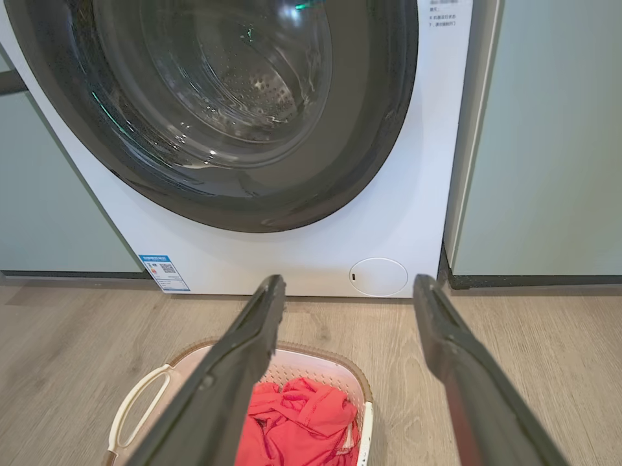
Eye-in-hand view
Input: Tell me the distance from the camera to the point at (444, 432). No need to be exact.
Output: 469 mm.
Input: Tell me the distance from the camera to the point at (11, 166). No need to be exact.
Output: 599 mm.
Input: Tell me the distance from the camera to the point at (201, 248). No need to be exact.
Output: 640 mm.
